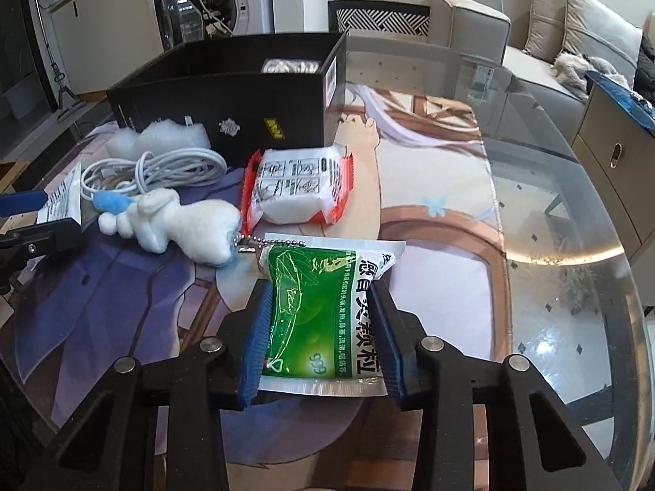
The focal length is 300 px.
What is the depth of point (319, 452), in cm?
9.1
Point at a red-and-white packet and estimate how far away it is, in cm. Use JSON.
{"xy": [305, 185], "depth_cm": 16.3}
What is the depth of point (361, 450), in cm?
9.1
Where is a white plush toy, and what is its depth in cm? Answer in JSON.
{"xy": [205, 227], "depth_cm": 14.5}
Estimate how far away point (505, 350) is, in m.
0.115
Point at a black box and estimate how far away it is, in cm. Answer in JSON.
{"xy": [213, 82], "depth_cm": 16.5}
